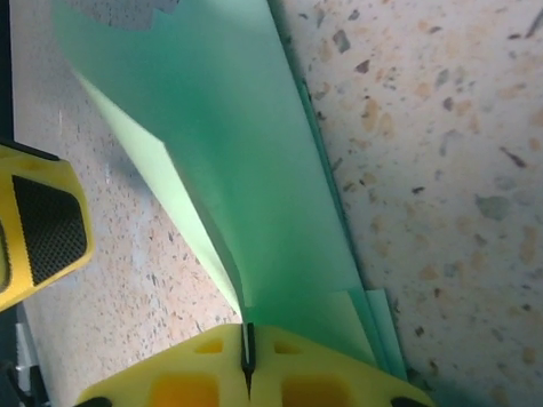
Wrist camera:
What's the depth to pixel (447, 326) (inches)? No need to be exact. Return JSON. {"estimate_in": 3}
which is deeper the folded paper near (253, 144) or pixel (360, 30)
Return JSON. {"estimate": "folded paper near (253, 144)"}
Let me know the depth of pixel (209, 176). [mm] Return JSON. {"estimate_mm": 117}
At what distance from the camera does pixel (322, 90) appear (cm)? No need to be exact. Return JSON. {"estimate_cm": 9}
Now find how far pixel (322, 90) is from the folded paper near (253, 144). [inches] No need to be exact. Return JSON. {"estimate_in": 1}
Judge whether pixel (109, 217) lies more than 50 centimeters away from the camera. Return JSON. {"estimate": false}
